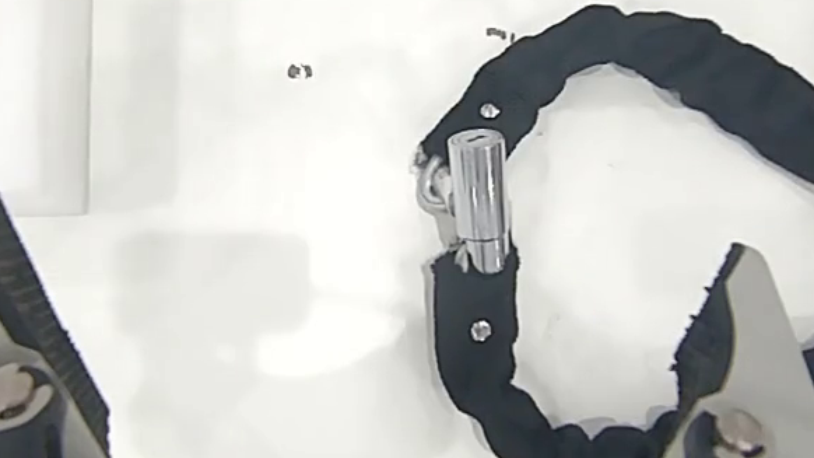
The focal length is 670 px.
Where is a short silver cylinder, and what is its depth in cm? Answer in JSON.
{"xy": [476, 154], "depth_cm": 22.7}
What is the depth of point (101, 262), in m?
0.243
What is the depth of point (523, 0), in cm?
26.9
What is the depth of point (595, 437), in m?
0.238
